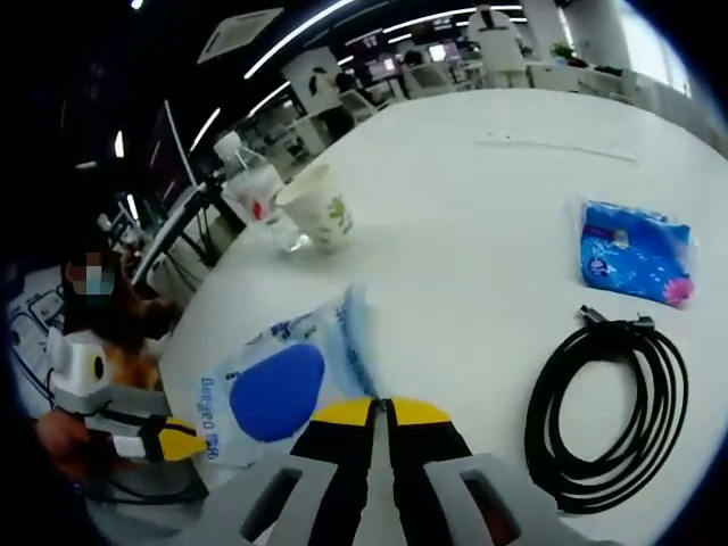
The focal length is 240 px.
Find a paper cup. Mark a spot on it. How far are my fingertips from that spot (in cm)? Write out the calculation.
Where the fingertips would meet: pixel (394, 382), depth ≈ 12.8 cm
Paper cup: pixel (312, 199), depth ≈ 21.2 cm
Forward = object depth − fingertip depth = 21.2 − 12.8 = 8.4 cm
Right of the fingertips ≈ -7.0 cm
Down from the fingertips ≈ -13.5 cm
Straight-line distance = √(forward² + right² + down²) = √(8.4² + (-7.0)² + (-13.5)²) = 17.4 cm
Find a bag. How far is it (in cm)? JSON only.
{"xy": [304, 364], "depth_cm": 17.8}
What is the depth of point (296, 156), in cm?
374.8
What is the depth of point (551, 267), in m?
0.148
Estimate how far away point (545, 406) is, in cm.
8.9
